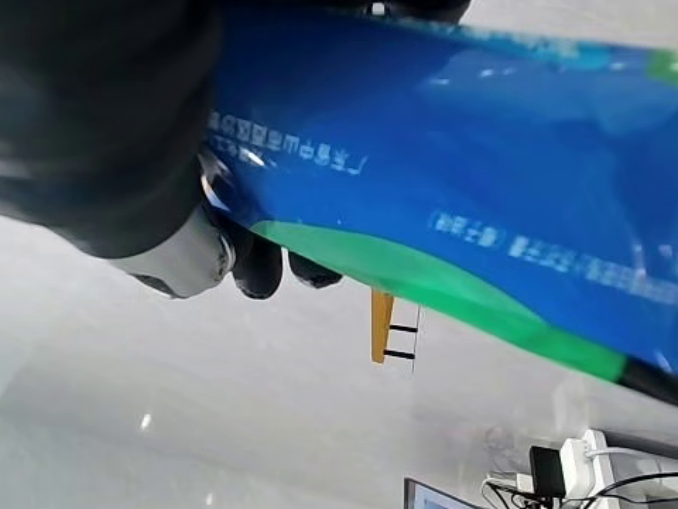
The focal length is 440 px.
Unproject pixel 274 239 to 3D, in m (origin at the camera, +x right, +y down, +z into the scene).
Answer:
(-0.014, -0.003, 0.095)

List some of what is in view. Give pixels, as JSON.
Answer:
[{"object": "tube", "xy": [486, 222]}]

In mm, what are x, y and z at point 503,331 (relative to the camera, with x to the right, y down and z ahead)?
(28, 13, 82)

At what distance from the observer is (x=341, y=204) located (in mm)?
83

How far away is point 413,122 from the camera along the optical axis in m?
0.073

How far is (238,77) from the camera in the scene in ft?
0.265

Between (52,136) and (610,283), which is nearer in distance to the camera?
(52,136)

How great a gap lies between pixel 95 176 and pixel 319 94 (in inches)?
1.53

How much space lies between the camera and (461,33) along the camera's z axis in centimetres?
7.5

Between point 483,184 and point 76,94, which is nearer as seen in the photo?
point 76,94

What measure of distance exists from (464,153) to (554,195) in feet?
0.047

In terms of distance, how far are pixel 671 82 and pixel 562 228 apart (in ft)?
0.081

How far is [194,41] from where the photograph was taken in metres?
0.057

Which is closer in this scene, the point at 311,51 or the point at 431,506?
the point at 311,51

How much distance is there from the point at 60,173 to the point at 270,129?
3.7cm

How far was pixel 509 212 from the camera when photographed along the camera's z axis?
0.241 ft

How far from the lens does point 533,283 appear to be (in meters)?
0.075

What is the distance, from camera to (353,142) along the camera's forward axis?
0.077 metres
